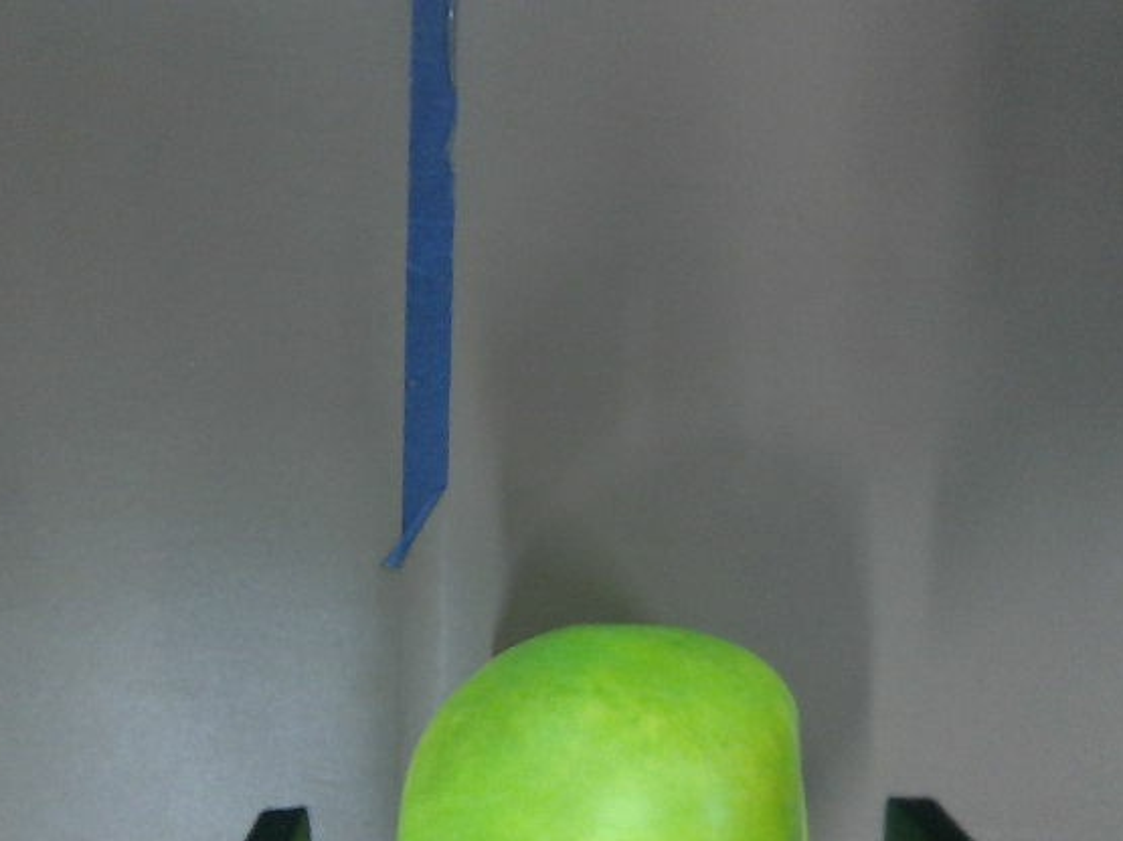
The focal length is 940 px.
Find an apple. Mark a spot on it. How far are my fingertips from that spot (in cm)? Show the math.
Where the fingertips would meet: at (591, 823), depth ~ 16.0 cm
Apple: at (606, 807), depth ~ 15.4 cm
Forward = object depth - fingertip depth = 15.4 - 16.0 = -0.6 cm
Right of the fingertips ~ 0.2 cm
Down from the fingertips ~ -0.5 cm
Straight-line distance = sqrt(forward**2 + right**2 + down**2) = sqrt((-0.6)**2 + 0.2**2 + (-0.5)**2) = 0.8 cm
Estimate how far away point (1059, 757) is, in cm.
21.2
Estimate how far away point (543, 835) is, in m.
0.155
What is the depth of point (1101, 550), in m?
0.204
